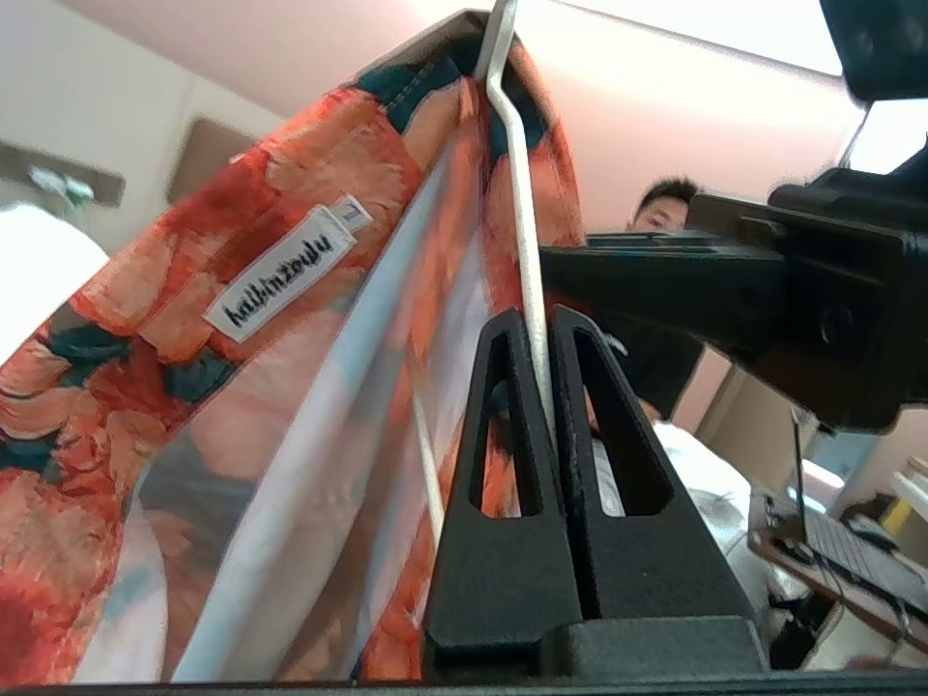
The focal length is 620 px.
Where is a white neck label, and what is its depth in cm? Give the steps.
Location: (291, 267)
Opposite edges: (219, 330), (341, 221)
Size in pixels = sqrt((341 - 219)^2 + (330 - 221)^2) = 164 px
Physical size ≈ 4.5 cm
Distance = focal length * physical size / size in pixels = 620 * 4.5 / 164 = 17.0 cm
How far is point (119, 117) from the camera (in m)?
1.728
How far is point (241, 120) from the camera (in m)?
1.989
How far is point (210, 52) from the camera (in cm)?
186.4
